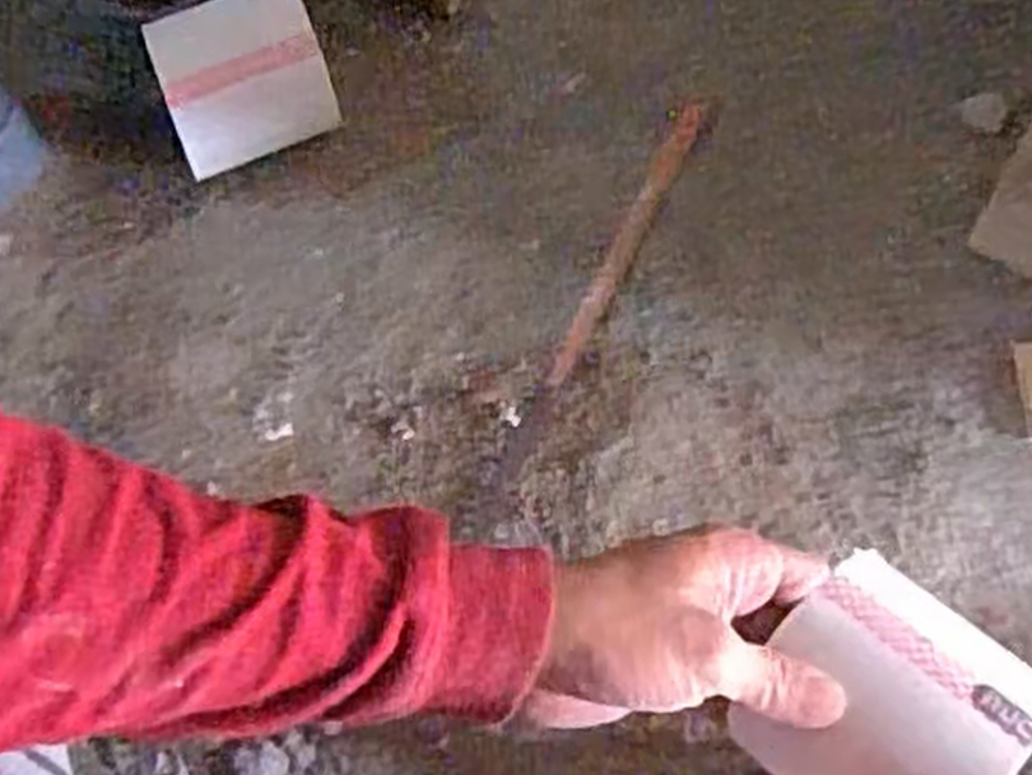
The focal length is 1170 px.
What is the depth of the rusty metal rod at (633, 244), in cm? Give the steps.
Edge pixels: (701, 102), (548, 391)
Physical span ≈ 17.4 cm
Apparent span = √((701 - 548)² + (391 - 102)²) = 327 px
Depth = focal length × physical span / apparent span = 1170 × 17.4 / 327 = 62.3 cm
